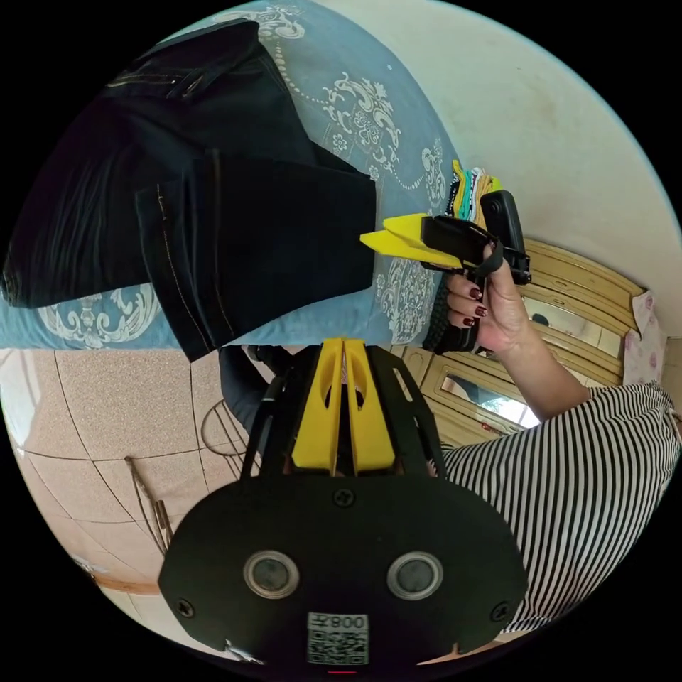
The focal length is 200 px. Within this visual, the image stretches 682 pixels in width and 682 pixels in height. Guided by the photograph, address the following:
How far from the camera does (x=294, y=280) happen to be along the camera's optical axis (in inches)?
14.36

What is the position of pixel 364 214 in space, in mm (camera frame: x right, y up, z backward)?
(50, 319, -419)

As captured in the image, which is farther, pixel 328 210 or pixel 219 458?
pixel 219 458

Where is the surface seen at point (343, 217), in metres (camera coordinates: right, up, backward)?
(-0.001, 0.283, -0.384)

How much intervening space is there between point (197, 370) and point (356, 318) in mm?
962

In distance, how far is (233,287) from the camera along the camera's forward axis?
28.4 cm

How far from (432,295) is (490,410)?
4.101 ft

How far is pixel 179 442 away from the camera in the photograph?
0.96m

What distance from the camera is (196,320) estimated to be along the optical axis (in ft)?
0.83

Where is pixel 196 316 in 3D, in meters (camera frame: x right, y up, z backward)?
(-0.224, 0.045, -0.252)

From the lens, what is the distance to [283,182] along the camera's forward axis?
271 mm

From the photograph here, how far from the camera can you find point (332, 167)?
1.066 ft

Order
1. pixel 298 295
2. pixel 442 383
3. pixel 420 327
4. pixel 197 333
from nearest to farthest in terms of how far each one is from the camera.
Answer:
pixel 197 333 → pixel 298 295 → pixel 420 327 → pixel 442 383

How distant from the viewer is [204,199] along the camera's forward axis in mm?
201

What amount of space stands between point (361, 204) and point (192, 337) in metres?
0.45

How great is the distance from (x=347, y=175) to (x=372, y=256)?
8.27 inches

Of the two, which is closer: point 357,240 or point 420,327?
point 357,240

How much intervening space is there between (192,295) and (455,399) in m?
1.89

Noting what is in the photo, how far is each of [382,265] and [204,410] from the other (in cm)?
128.8

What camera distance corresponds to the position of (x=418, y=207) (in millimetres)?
612

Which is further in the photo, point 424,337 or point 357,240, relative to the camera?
point 424,337

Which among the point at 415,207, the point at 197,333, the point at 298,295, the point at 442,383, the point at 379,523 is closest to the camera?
the point at 379,523

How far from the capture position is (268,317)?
0.35m
